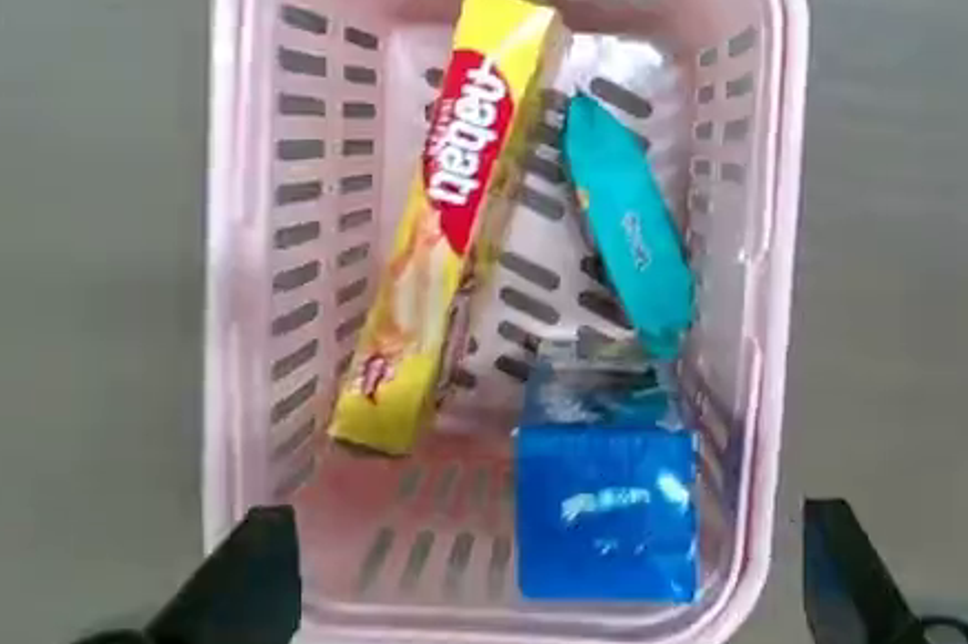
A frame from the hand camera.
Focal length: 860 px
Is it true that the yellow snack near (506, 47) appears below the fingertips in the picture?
No

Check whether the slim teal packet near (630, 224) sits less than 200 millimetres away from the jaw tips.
No

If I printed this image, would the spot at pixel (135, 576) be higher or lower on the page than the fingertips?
Lower

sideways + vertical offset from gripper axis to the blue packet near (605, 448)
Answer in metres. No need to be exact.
Right: 0.01 metres, down: 0.04 metres

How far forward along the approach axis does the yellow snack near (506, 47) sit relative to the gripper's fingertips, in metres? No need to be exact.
About 0.20 metres

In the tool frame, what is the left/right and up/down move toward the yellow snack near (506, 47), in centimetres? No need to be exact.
Left: 3 centimetres, up: 10 centimetres

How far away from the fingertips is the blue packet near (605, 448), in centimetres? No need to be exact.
About 12 centimetres

